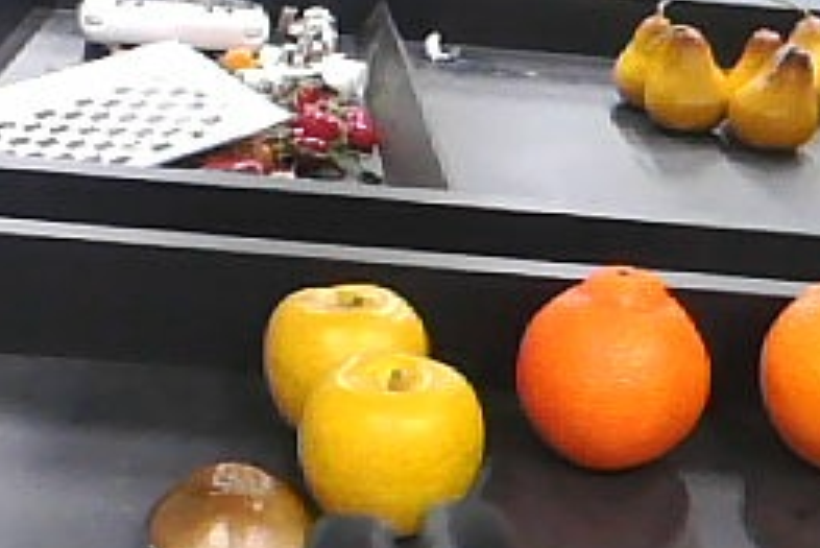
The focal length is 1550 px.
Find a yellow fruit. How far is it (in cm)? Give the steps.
Pixel: (389, 443)
Edge pixels: (303, 412), (480, 466)
Size in pixels = sqrt((480 - 303)^2 + (466 - 412)^2) = 185 px
Real size ≈ 7.8 cm
Depth = focal length * real size / size in pixels = 1550 * 7.8 / 185 = 65.4 cm
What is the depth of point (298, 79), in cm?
125.2
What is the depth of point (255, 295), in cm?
80.0
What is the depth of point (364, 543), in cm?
11.3
